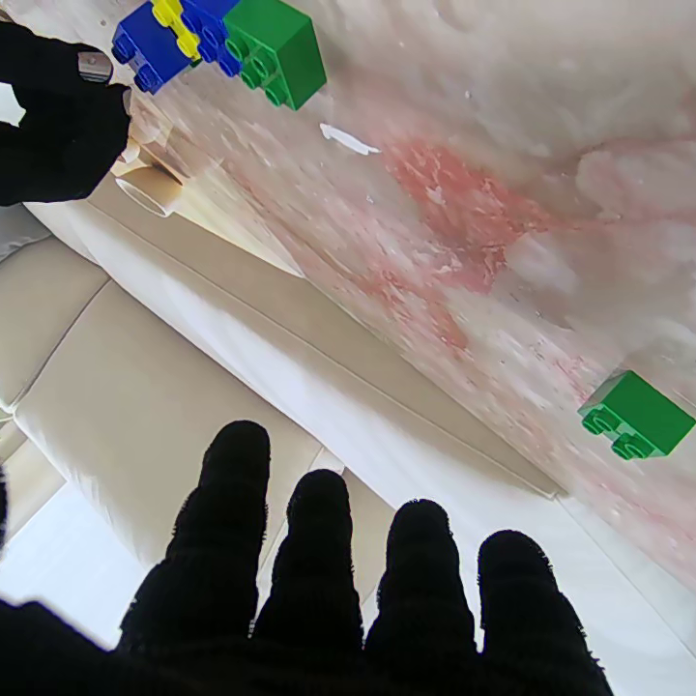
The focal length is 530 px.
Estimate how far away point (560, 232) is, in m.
0.183
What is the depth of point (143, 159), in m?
0.749
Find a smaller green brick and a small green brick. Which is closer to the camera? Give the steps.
Smaller green brick: at (627, 412), depth ≈ 21.8 cm
Small green brick: at (271, 42), depth ≈ 19.3 cm
Compare the depths: 19.3 < 21.8
Closer to the camera: small green brick
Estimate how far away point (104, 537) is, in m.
0.572
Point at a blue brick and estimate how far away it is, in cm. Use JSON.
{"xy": [142, 49], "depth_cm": 25.9}
